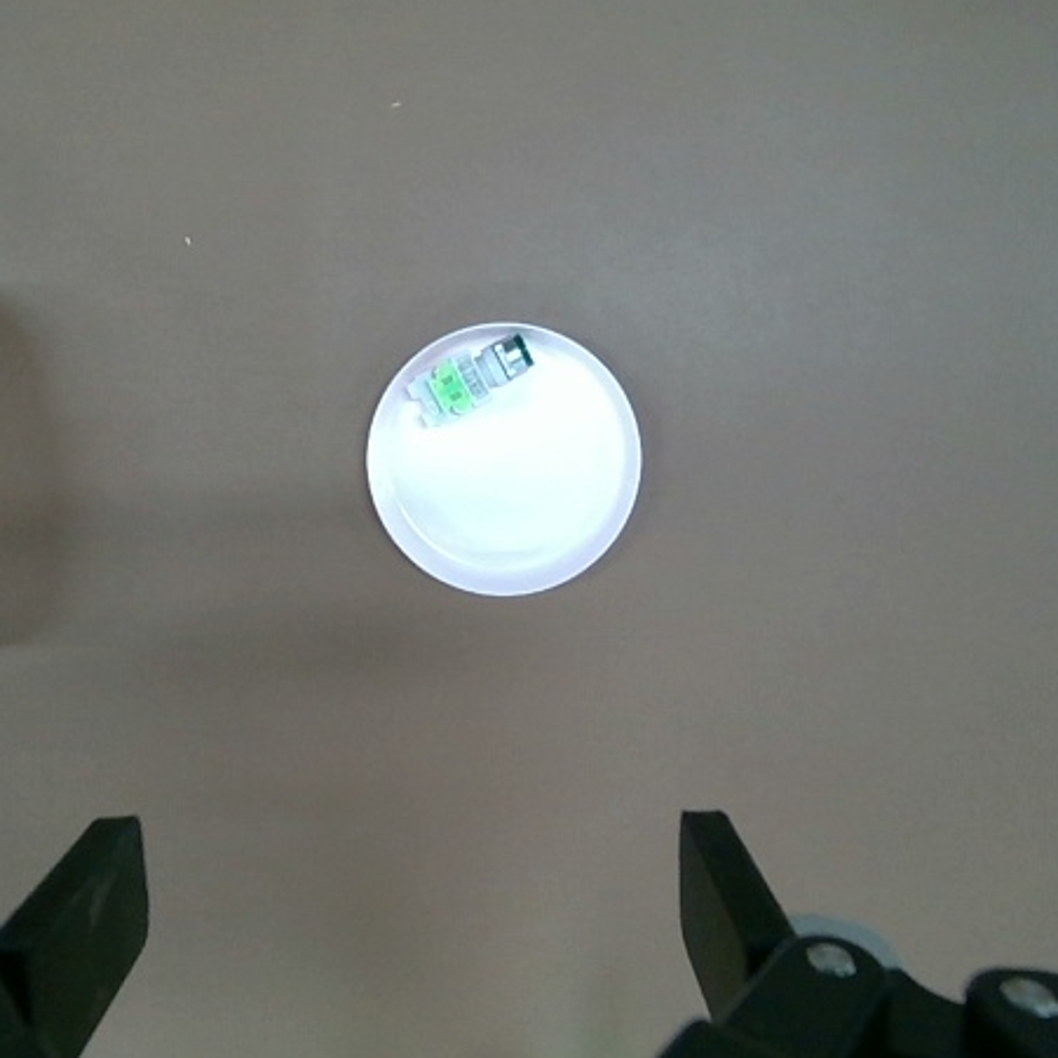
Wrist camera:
Set the gripper width for the plate seen at (505, 498): how wide is it? Report lengths in centimetres. Leave out the unit. 18.6
